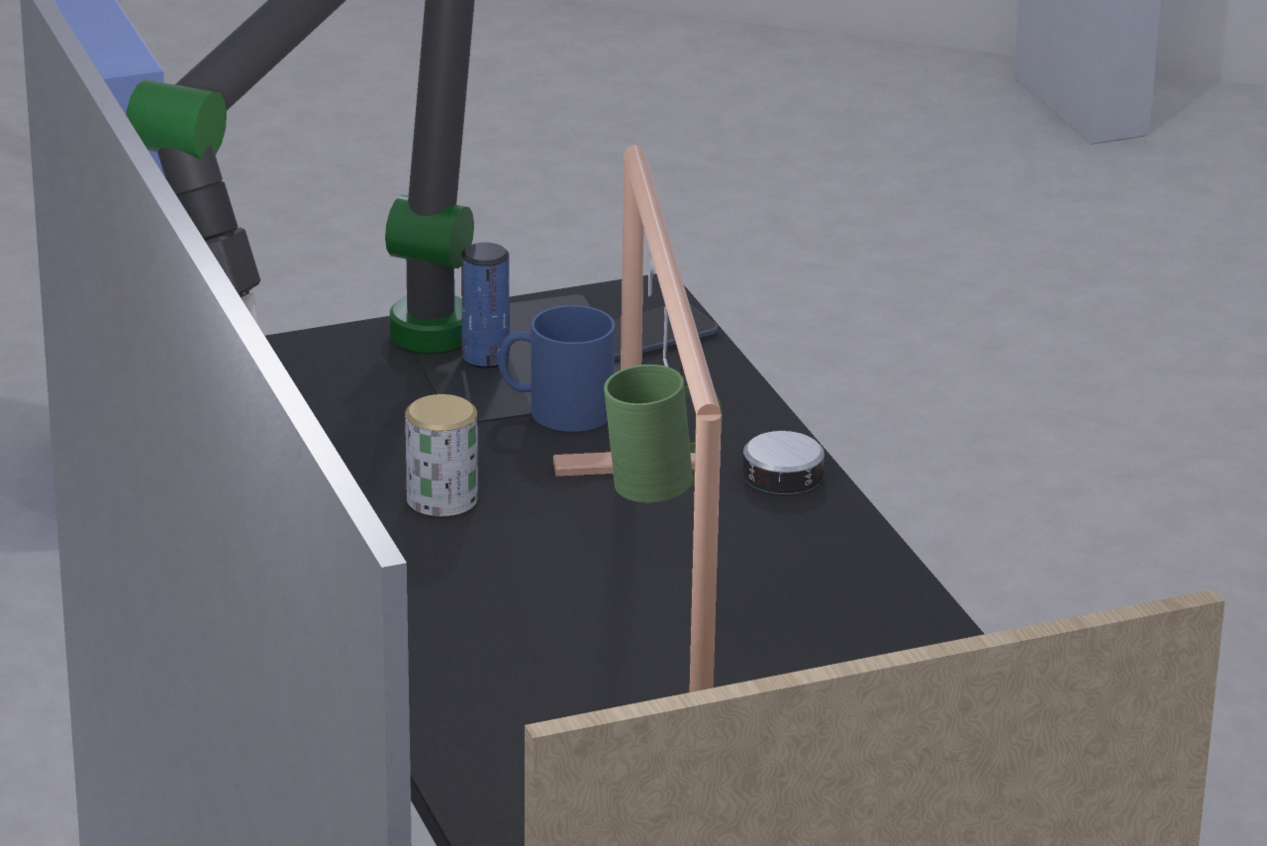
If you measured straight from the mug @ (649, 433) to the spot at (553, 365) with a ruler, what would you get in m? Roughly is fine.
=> Around 0.5 m, point to point.
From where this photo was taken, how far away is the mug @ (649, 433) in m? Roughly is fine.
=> 3.4 m.
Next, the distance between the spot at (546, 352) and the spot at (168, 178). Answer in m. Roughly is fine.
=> About 0.5 m, straight-line.
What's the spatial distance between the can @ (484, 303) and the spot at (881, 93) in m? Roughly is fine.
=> About 3.0 m, straight-line.
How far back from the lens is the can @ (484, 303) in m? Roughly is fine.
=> 4.1 m, roughly.
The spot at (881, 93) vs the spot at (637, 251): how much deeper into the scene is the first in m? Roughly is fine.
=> The spot at (881, 93) sits 3.1 m further back.
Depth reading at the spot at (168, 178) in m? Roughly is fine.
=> Estimated at 3.7 m.
